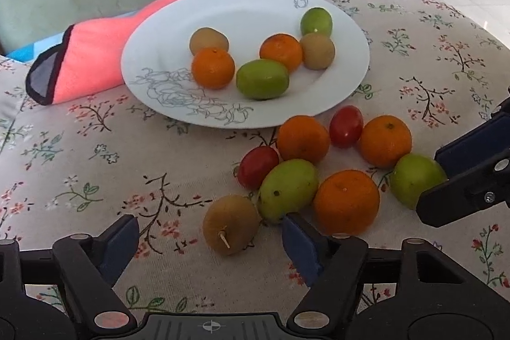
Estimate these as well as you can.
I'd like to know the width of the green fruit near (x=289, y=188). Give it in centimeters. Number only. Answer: 2.5
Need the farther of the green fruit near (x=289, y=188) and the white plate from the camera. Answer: white plate
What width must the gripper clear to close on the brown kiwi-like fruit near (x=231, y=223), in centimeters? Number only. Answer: 2.9
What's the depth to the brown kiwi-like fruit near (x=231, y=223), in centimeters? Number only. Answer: 15.5
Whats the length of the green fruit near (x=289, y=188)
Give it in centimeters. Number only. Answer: 3.6
